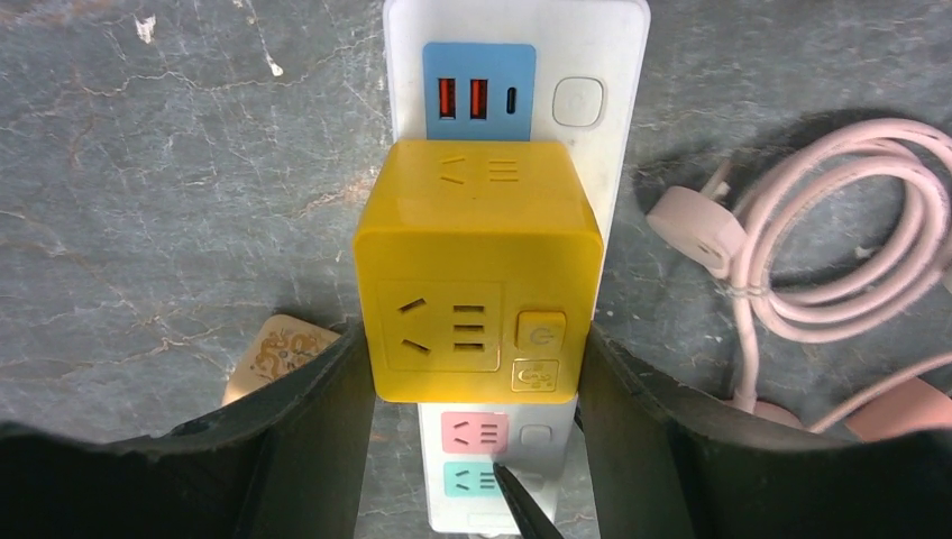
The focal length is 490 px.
Q1. Along the camera axes (x right, y down, z forward), how far is the white power strip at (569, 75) from the camera in each direction? Give signed values in mm.
A1. 26, -58, 144

